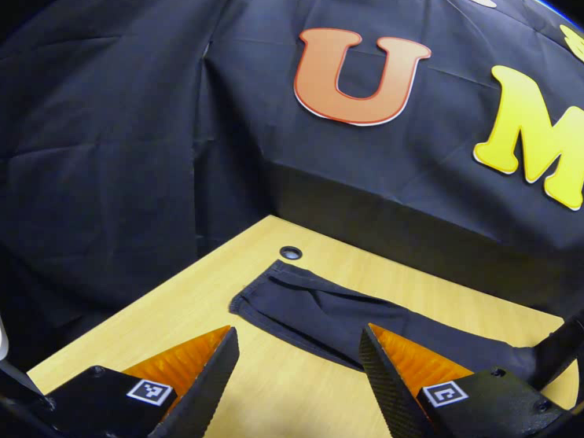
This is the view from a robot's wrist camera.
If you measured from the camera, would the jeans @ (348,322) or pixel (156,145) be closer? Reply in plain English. Closer: the jeans @ (348,322)
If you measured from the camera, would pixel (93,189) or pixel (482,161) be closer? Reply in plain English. Closer: pixel (482,161)
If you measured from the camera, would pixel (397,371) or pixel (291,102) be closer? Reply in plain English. Closer: pixel (397,371)
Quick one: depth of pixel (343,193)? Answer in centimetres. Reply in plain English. Somewhere near 58.9 cm.
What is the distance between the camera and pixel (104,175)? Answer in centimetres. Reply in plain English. It's 50.3 cm away.
